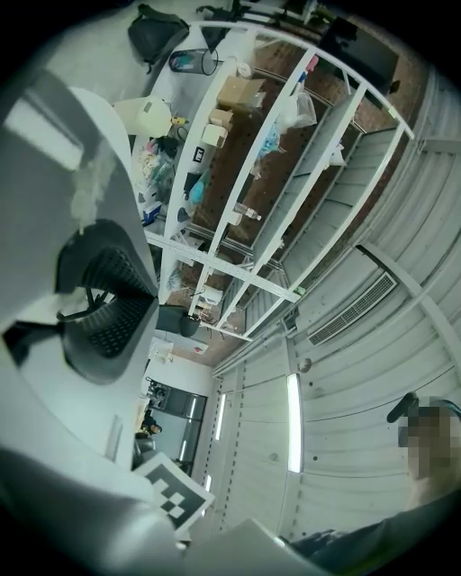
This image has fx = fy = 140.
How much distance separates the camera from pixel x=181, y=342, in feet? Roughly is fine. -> 8 ft or so.
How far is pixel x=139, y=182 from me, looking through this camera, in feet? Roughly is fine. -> I'd estimate 3 ft.
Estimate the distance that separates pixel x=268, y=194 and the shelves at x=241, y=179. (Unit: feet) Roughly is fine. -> Somewhere around 2 ft.
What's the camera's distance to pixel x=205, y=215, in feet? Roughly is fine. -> I'd estimate 5 ft.
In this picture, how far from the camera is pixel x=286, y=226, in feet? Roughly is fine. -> It's about 3 ft away.
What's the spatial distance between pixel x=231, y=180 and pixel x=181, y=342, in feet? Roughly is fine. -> Roughly 9 ft.
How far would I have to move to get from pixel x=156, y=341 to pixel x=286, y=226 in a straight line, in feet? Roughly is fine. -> roughly 9 ft
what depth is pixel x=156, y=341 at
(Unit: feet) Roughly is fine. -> Close to 8 ft.
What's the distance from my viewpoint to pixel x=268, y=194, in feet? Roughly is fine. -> 4 ft or so.
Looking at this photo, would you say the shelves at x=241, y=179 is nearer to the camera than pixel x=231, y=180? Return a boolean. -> True
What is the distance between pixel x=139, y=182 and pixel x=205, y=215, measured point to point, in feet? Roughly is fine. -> Roughly 3 ft in a straight line.
